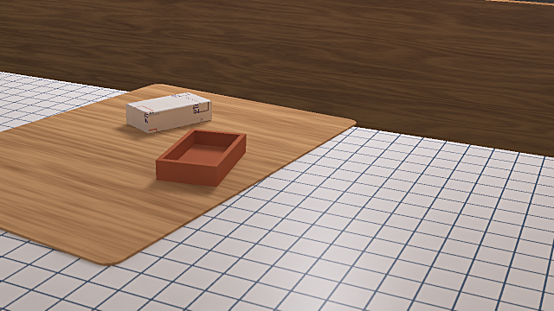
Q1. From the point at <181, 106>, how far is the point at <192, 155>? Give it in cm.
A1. 11 cm.

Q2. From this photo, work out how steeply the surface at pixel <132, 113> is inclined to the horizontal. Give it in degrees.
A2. 90°.

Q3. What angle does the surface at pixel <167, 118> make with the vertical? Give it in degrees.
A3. 0°.

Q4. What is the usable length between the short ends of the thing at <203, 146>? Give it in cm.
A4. 8 cm.

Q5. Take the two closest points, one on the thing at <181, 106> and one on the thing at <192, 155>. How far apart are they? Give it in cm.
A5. 6 cm.

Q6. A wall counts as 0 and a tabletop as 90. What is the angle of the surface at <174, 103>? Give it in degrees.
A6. 89°.

